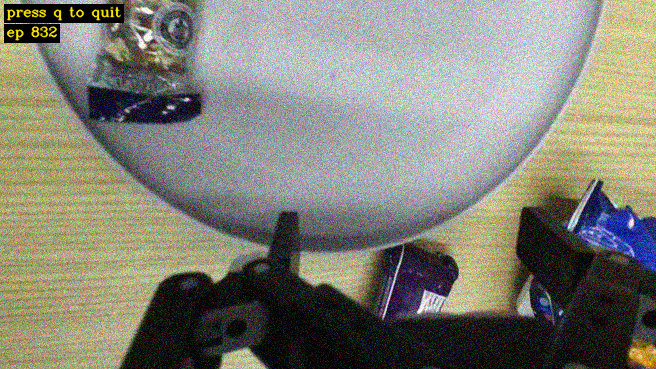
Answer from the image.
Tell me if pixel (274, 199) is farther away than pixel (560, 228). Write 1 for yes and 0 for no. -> 1
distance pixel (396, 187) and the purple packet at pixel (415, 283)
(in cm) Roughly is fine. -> Straight-line distance, pixel (396, 187) to the purple packet at pixel (415, 283): 5 cm.
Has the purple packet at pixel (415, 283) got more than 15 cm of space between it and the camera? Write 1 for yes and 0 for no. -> 1
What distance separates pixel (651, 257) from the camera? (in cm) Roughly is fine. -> In camera coordinates, pixel (651, 257) has a depth of 22 cm.
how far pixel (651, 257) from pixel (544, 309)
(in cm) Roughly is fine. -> The straight-line distance between pixel (651, 257) and pixel (544, 309) is 6 cm.
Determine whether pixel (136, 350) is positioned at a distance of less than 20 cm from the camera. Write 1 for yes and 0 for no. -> 1
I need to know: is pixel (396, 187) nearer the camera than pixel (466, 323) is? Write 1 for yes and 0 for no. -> 0
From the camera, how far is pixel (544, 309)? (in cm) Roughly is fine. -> Pixel (544, 309) lies at roughly 24 cm from the camera.
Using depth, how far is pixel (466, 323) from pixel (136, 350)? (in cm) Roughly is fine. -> The estimated distance from pixel (136, 350) to pixel (466, 323) is 7 cm.
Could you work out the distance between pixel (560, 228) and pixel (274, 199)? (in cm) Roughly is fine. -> Between pixel (560, 228) and pixel (274, 199), the distance is 13 cm.
